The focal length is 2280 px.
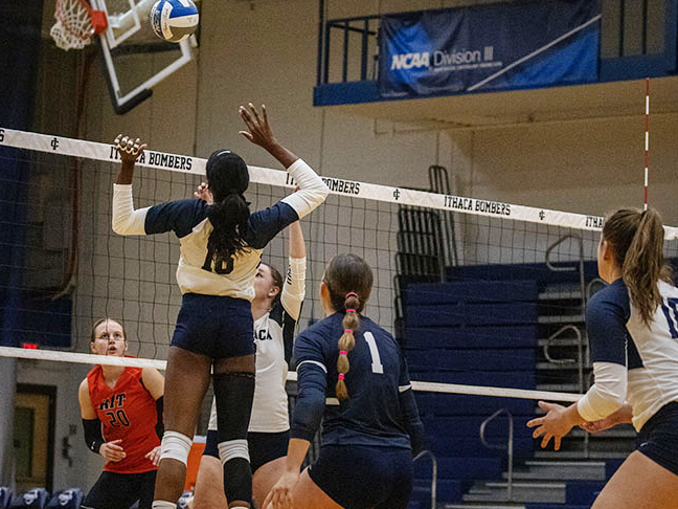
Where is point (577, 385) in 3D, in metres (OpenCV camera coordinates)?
(2.69, 1.48, 25.73)

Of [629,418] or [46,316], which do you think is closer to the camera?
[629,418]

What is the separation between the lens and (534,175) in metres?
29.4

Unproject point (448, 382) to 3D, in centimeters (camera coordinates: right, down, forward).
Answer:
(128, 150, 2663)

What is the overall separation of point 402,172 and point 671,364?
22374mm

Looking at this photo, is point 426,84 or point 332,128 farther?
point 332,128

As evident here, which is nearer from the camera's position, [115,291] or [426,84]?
[426,84]

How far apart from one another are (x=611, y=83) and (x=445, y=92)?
210 cm

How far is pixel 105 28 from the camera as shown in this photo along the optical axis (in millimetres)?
23852

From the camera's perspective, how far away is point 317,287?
28369mm

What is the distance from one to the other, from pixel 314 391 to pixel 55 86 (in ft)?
73.8

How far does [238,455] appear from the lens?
404 inches

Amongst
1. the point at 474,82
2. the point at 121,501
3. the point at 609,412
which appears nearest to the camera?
the point at 609,412

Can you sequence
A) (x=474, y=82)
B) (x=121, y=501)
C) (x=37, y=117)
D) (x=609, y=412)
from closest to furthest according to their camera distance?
(x=609, y=412) < (x=121, y=501) < (x=474, y=82) < (x=37, y=117)

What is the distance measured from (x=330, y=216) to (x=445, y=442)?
4.20m

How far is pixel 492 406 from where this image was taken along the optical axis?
26.6 meters

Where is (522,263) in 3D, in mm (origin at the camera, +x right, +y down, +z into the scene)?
(2233, 108, 27709)

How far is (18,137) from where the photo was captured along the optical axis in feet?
40.8

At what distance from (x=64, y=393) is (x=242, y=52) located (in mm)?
5595

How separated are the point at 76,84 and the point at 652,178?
8192 mm

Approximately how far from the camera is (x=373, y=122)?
31327mm

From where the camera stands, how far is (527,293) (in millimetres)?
26432

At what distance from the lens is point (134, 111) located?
33.8 meters
